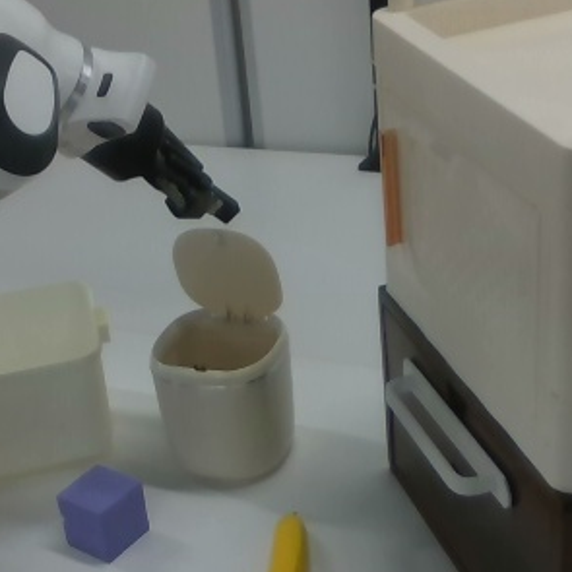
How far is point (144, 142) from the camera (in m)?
1.028
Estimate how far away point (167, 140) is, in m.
1.081
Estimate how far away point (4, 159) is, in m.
0.889
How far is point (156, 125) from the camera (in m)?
1.035
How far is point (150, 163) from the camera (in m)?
1.040
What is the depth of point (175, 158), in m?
1.064
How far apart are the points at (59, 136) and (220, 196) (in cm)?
19.0
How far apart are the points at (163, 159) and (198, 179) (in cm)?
4.5
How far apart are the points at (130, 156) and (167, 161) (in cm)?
4.6
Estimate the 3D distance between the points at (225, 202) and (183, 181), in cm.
6.9
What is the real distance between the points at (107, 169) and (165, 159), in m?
0.056
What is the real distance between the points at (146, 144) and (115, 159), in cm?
3.0
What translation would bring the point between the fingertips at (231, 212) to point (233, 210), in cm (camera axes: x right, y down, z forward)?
0.2, 0.1, -1.8
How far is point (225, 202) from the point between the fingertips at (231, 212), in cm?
2.1
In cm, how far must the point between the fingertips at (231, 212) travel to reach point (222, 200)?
2.7
